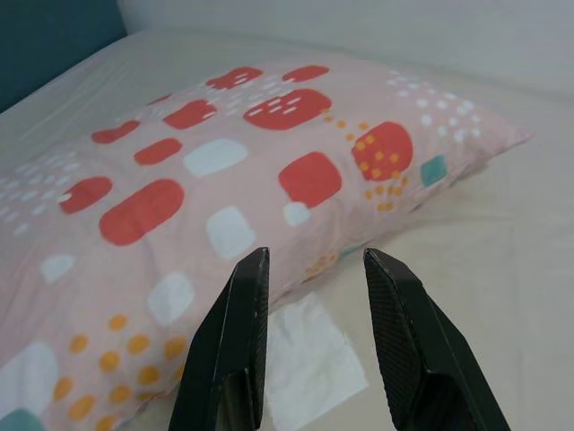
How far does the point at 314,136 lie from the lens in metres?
0.37

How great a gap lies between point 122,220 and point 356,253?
25.3 centimetres

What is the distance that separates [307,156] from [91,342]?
9.49 inches

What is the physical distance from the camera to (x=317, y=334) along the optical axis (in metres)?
0.38

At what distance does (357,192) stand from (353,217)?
0.03 m

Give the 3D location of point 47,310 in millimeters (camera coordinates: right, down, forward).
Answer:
(-187, 77, 285)

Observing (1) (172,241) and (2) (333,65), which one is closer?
(1) (172,241)

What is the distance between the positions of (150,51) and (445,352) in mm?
997

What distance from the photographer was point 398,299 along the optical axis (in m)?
0.08

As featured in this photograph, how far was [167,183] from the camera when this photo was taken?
342mm

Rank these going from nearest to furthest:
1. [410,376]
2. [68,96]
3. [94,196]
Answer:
1. [410,376]
2. [94,196]
3. [68,96]

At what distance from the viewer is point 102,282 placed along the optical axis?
0.29m

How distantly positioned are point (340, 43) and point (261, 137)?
0.60 metres

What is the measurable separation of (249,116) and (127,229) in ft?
0.58

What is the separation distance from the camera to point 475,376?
68 millimetres

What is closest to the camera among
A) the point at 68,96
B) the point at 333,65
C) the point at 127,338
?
the point at 127,338

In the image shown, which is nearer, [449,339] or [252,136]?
[449,339]

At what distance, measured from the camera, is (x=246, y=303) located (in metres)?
0.08

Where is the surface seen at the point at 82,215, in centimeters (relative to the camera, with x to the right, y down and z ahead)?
(-18.6, 0.3, 33.2)

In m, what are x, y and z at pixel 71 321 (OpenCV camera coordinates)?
(-0.167, 0.084, 0.282)

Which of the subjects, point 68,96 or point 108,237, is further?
point 68,96

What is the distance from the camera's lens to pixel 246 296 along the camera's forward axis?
0.09m

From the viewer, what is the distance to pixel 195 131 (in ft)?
1.30
